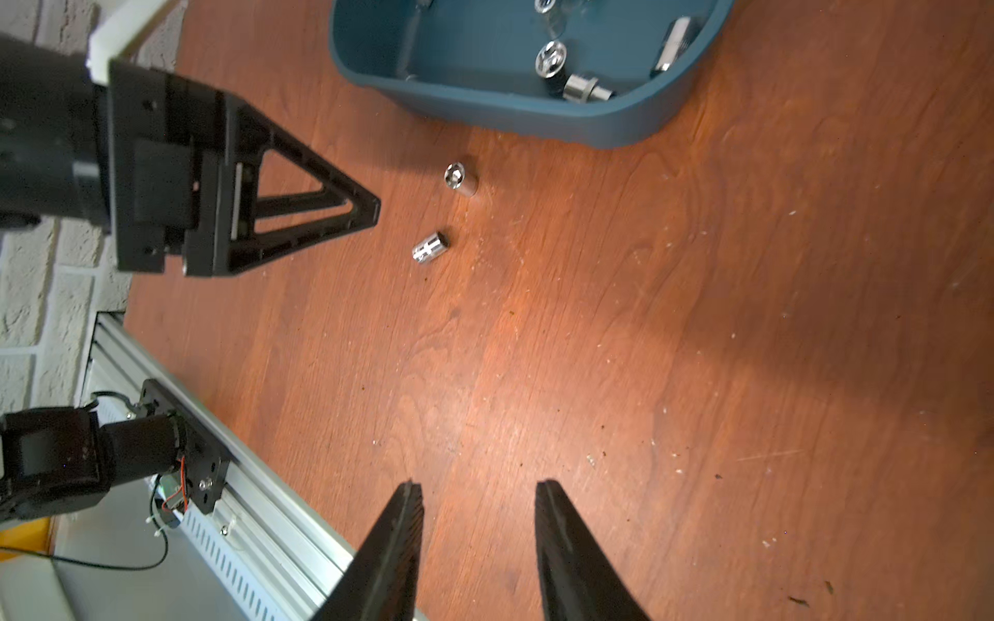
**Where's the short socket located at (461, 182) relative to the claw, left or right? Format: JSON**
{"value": "left"}

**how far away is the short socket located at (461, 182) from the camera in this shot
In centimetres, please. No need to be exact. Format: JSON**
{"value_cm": 24}

